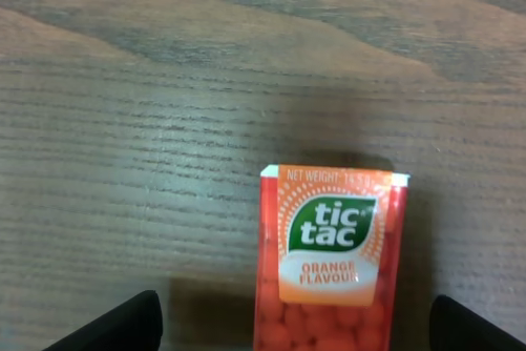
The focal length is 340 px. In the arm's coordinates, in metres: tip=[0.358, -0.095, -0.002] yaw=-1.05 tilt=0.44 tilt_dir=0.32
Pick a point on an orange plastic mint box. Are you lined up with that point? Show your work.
Orange plastic mint box: at (331, 208)
Where the gripper would land: (288, 316)
Gap right in the image ≈ 0.010 m
Gap up in the image ≈ 0.032 m
Image right, in the arm's axes = (cos(yaw), sin(yaw)) = (cos(-1.05), sin(-1.05)) = (0.498, -0.867)
Image up, in the arm's axes = (-sin(yaw), cos(yaw)) = (0.867, 0.498)
Move = gap right · image right + gap up · image up = 0.010 · (0.498, -0.867) + 0.032 · (0.867, 0.498) = (0.033, 0.007) m
Goal = tip + move = (0.358, -0.095) + (0.033, 0.007) = (0.391, -0.088) m
Distance to move = √(0.033² + 0.007²) = 0.034 m
Lined up (within 0.02 m)? 0.034 ≥ 0.02, so no
